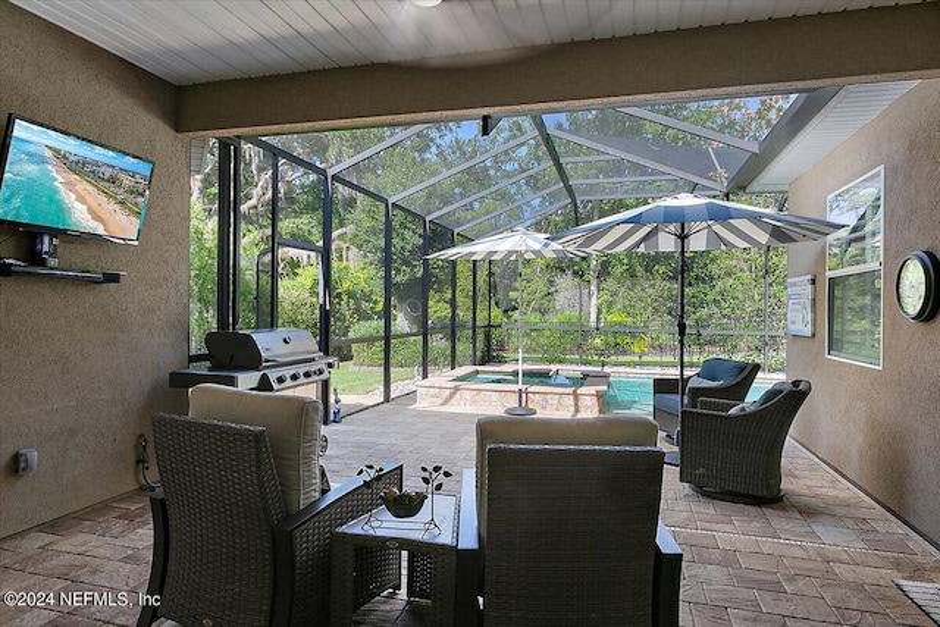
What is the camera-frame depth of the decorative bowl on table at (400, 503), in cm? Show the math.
Opposite edges: (379, 498), (425, 502)
Real span across the view ≈ 17.7 cm
Span in pixels = √((425 − 379)² + (502 − 498)²) = 46 px
Focal length ≈ 590 px
Distance from the camera = focal length × real span / span in pixels = 590 × 17.7 / 46 = 227.0 cm
